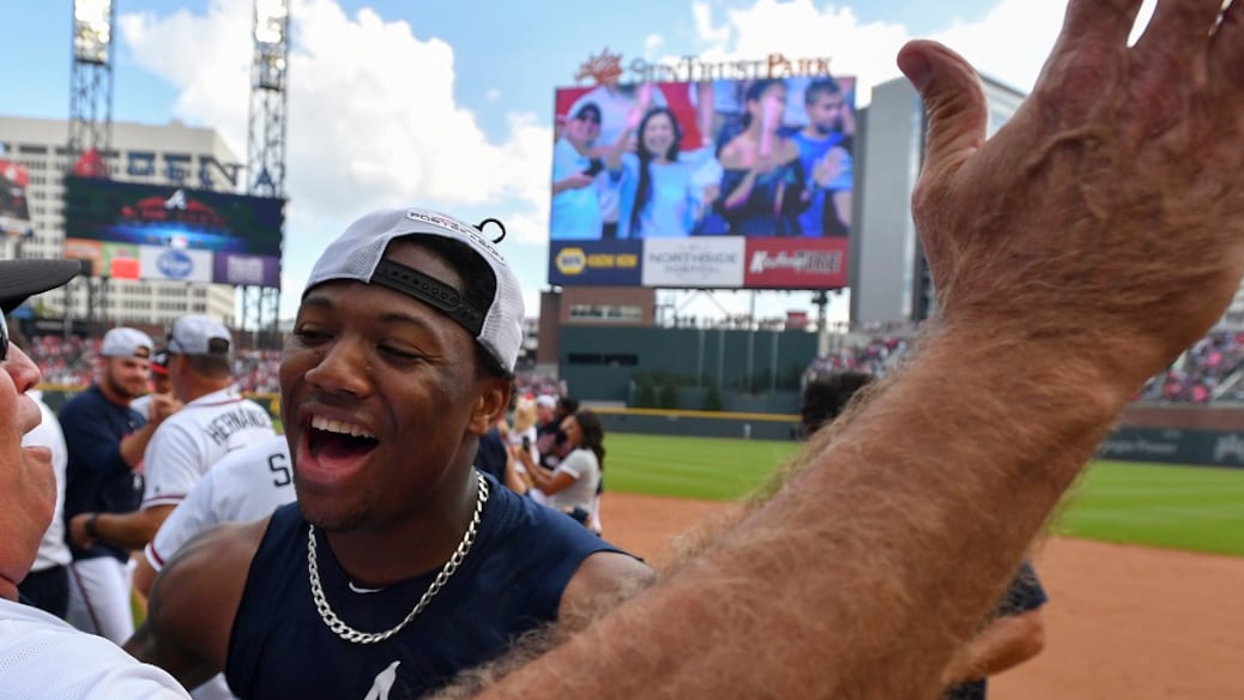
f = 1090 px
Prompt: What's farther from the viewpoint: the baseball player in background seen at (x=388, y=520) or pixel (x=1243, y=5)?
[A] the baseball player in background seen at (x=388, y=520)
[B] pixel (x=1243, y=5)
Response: [A]

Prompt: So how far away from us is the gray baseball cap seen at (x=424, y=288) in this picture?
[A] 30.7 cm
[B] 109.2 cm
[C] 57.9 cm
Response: [B]

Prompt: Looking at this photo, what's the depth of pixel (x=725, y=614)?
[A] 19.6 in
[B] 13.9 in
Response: [A]

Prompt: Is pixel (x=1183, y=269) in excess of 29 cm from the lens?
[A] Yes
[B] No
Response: [A]

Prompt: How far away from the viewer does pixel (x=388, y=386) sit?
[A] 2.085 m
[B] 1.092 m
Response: [B]

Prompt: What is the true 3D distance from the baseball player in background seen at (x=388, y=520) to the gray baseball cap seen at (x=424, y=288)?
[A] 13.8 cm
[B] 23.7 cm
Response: [B]

